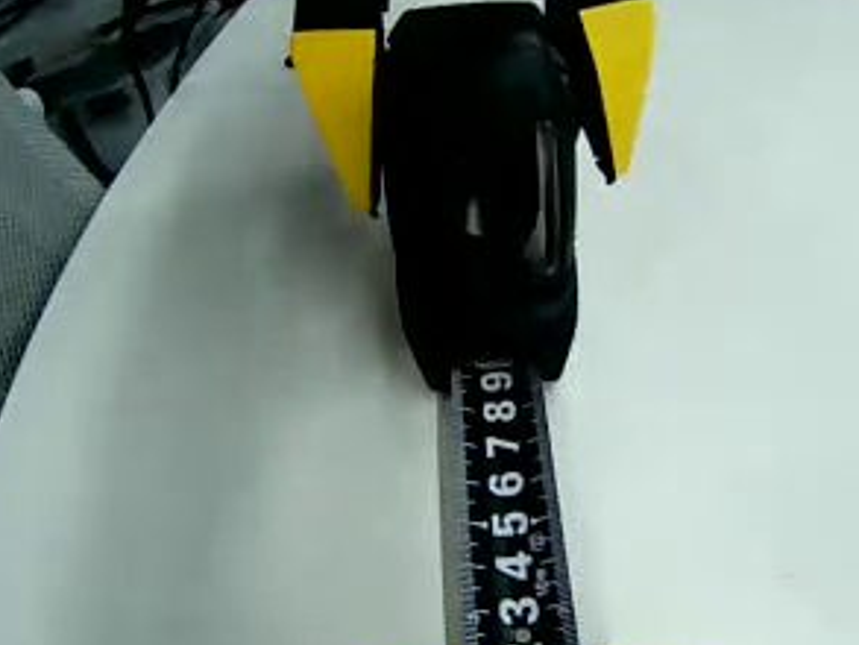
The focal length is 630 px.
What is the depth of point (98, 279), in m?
0.20
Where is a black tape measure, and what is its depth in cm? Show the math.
Pixel: (511, 573)
Endpoints: (460, 566), (563, 556)
Apparent size = √((563 - 460)² + (566 - 556)²) = 103 px
Physical size ≈ 2.2 cm
Distance = focal length · physical size / apparent size = 630 · 2.2 / 103 = 13.5 cm
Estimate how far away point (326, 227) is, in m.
0.21
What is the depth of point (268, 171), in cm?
23.8
